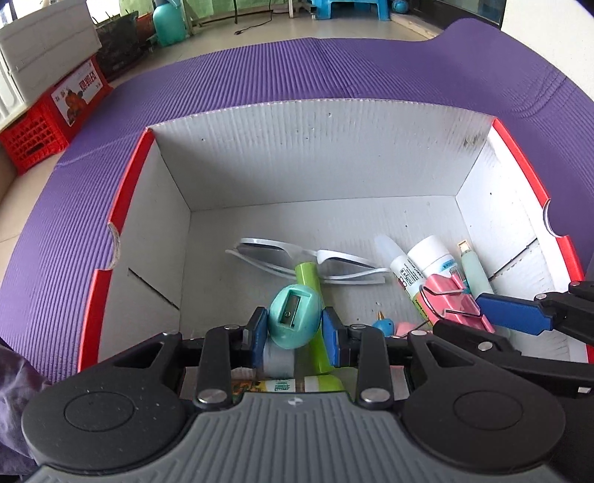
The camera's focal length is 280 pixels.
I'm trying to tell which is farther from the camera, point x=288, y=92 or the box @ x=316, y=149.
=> point x=288, y=92
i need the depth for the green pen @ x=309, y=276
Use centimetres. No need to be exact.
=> about 20 centimetres
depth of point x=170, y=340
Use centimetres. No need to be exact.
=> about 9 centimetres
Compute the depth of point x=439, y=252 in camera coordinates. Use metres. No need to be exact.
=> about 0.19 metres
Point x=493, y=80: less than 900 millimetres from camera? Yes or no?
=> yes
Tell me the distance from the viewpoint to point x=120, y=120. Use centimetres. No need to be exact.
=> about 47 centimetres
